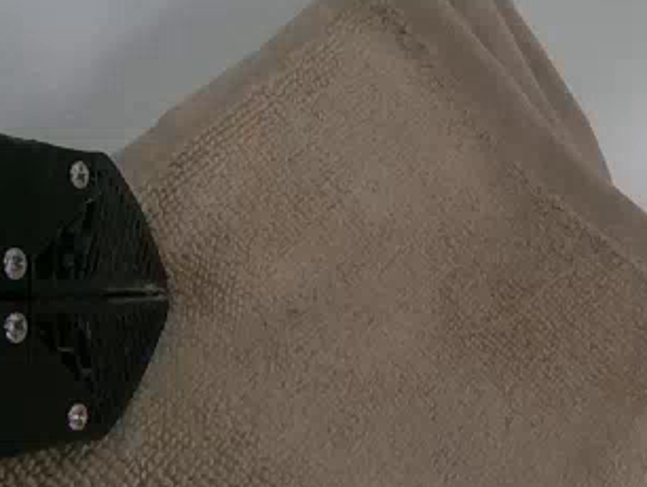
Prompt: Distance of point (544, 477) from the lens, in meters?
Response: 0.236 m

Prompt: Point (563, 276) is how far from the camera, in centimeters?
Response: 25.4 cm

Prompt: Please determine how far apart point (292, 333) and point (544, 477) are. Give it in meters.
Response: 0.088 m

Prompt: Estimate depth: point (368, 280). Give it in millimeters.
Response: 229 mm

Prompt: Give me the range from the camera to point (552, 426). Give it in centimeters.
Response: 24.2 cm

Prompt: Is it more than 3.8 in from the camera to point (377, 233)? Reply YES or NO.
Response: YES

